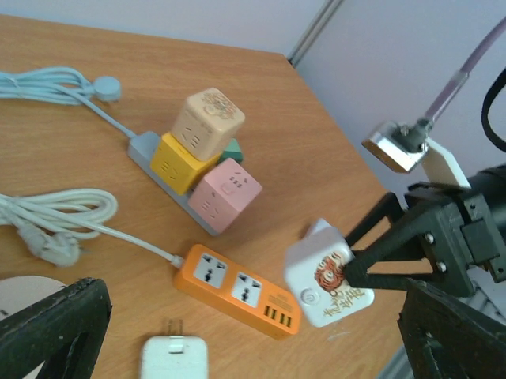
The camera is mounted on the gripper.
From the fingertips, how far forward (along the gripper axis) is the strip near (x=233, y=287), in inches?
Approximately 7.9 in.
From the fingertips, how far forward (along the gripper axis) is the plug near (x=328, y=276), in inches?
Approximately 4.4 in.
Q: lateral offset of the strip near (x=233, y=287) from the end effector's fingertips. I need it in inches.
Close to 0.9 in left.
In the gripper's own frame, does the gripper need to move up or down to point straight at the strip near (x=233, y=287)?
Move down.
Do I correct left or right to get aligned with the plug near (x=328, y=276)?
Right, as far as I can tell.
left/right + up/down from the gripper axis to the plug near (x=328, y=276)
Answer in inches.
Go 2.3 in right and 3.7 in down.
